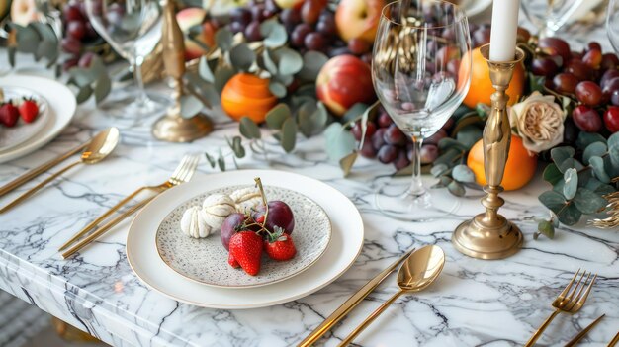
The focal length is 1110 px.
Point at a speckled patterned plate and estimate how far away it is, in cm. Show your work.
Pixel: (215, 255)
Edge pixels: (159, 255), (329, 233)
Apparent size = sqrt((329 - 159)^2 + (255 - 233)^2) = 171 px
Real size: about 18.6 cm
Depth = focal length * real size / apparent size = 1110 * 18.6 / 171 = 120.7 cm
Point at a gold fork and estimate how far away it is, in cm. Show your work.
Pixel: (170, 183)
Edge pixels: (62, 254), (199, 159)
Apparent size = sqrt((199 - 62)^2 + (254 - 159)^2) = 167 px
Real size: about 20.9 cm
Depth = focal length * real size / apparent size = 1110 * 20.9 / 167 = 138.9 cm
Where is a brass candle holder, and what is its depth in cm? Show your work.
Pixel: (494, 161)
Edge pixels: (486, 258), (516, 48)
Apparent size = sqrt((516 - 486)^2 + (258 - 48)^2) = 212 px
Real size: about 23.2 cm
Depth = focal length * real size / apparent size = 1110 * 23.2 / 212 = 121.5 cm
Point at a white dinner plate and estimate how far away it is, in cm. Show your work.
Pixel: (259, 295)
Edge pixels: (127, 253), (362, 233)
Apparent size = sqrt((362 - 127)^2 + (253 - 233)^2) = 236 px
Real size: about 25.7 cm
Depth = focal length * real size / apparent size = 1110 * 25.7 / 236 = 120.9 cm
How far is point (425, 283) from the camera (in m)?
1.17
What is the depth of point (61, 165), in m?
1.45
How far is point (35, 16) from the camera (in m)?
1.75
